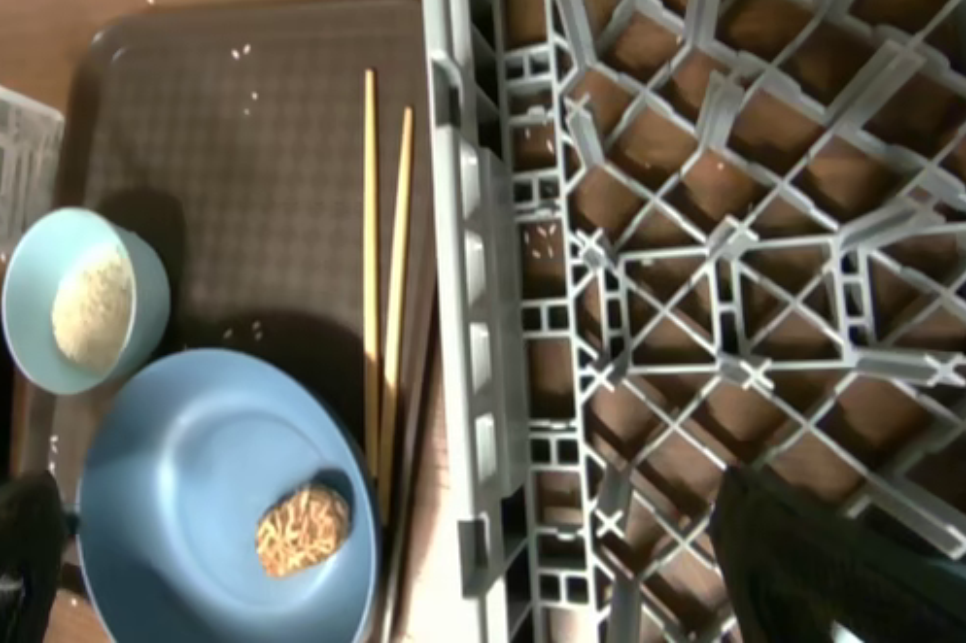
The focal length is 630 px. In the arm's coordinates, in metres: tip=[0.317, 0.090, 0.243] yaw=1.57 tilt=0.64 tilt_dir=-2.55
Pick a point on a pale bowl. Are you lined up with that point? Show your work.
Pale bowl: pixel (18, 313)
Going straight down, the gripper lands at: (576, 401)
Gap right in the image ≈ -0.367 m
Gap up in the image ≈ 0.047 m
Image right, in the arm's axes = (cos(yaw), sin(yaw)) = (cos(1.57), sin(1.57)) = (0.001, 1.000)
Image up, in the arm's axes = (-sin(yaw), cos(yaw)) = (-1.000, 0.001)
Move = gap right × image right + gap up × image up = -0.367 × (0.001, 1.000) + 0.047 × (-1.000, 0.001) = (-0.047, -0.367) m
Goal = tip + move = (0.317, 0.090) + (-0.047, -0.367) = (0.270, -0.277) m
Length of the move = √((-0.047)² + (-0.367)²) = 0.370 m
Lined up (within 0.02 m)? 0.370 ≥ 0.02, so no
